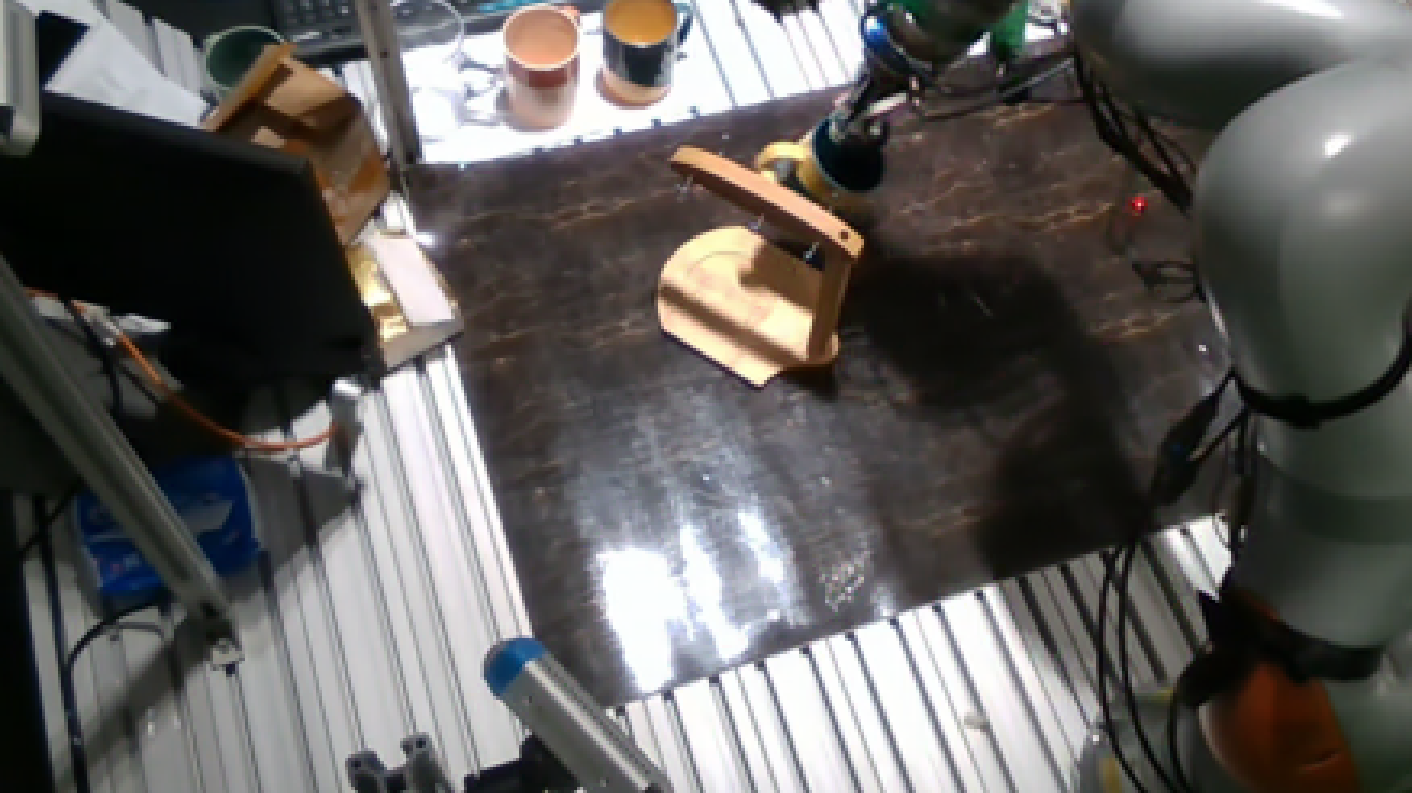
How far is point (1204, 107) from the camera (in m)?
0.929
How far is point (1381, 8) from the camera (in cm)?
87.0
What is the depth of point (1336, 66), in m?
0.863
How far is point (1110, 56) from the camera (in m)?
0.950
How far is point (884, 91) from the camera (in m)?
1.292
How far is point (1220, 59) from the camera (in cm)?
90.2
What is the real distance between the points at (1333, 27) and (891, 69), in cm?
46.8
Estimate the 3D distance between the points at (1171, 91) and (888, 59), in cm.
38.5
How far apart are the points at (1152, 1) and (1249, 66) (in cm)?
7.2
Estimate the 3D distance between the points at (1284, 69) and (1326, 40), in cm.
3.0
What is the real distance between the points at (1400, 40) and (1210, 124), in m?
0.134
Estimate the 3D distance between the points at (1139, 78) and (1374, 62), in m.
0.156
